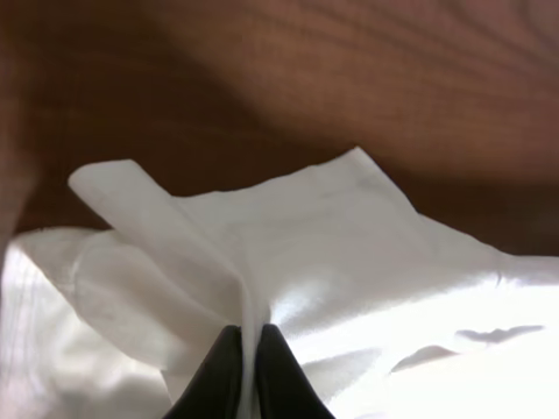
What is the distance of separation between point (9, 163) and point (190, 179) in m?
0.08

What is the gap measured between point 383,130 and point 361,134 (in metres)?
0.02

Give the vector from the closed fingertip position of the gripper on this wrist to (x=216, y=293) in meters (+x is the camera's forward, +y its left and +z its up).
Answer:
(0.042, 0.014, 0.003)

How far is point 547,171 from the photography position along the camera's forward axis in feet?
1.06

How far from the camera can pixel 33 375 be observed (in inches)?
6.40

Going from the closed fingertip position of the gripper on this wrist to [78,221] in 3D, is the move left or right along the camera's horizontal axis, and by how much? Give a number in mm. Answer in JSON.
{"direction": "left", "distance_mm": 84}

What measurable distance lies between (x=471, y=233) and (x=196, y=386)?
0.914ft

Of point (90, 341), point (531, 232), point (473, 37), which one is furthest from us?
point (531, 232)

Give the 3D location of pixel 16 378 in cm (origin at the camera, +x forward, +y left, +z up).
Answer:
(16.2, 12.1, -7.8)

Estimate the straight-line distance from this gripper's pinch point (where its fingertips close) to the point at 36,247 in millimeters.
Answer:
118

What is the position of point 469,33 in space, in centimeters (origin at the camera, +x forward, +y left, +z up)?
(26.5, -12.7, 11.8)

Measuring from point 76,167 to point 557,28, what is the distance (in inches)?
13.88

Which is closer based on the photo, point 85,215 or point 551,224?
point 85,215

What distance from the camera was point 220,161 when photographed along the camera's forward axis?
7.76 inches

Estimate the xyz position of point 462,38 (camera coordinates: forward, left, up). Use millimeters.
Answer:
(263, -122, 114)

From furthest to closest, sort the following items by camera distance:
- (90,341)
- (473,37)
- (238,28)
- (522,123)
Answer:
(522,123), (473,37), (238,28), (90,341)

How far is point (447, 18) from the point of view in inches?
10.01

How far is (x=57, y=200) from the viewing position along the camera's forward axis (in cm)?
16.4

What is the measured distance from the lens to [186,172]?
19.0 centimetres

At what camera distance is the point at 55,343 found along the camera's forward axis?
0.16 m

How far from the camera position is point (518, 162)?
30.6cm

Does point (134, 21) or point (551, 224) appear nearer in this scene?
point (134, 21)

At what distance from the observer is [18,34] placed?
0.15 meters

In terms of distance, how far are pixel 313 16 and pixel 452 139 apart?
130mm

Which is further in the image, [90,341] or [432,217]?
[432,217]

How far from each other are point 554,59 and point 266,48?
24.5cm

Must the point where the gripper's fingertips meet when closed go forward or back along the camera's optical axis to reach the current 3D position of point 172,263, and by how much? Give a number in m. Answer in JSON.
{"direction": "forward", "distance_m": 0.040}
